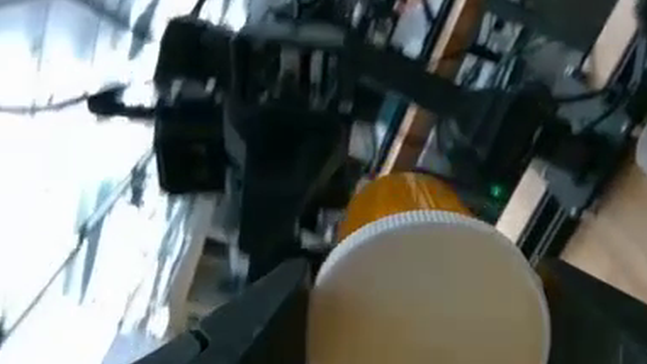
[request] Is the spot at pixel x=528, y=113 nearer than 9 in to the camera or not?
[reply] No.
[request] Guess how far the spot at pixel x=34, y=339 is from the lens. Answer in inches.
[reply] Approximately 205.3 in.
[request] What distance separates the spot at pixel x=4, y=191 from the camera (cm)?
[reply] Approximately 456.5 cm.
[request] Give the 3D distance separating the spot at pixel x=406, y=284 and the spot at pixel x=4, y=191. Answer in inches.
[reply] Approximately 201.6 in.
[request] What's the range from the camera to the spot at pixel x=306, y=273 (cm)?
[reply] Approximately 10.2 cm.
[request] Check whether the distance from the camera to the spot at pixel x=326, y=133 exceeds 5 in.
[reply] Yes.
